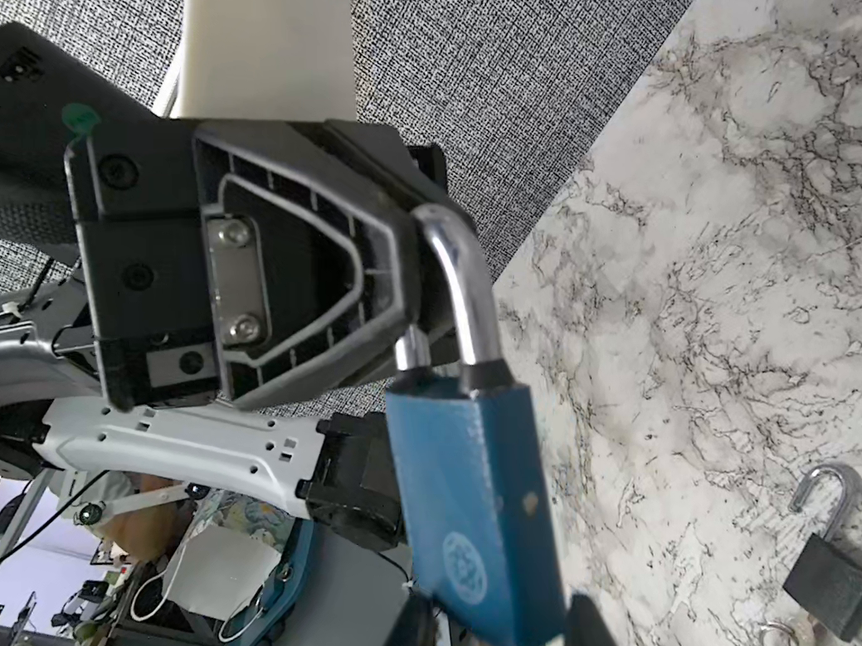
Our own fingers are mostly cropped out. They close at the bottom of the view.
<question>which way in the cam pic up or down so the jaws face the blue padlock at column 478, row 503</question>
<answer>Up</answer>
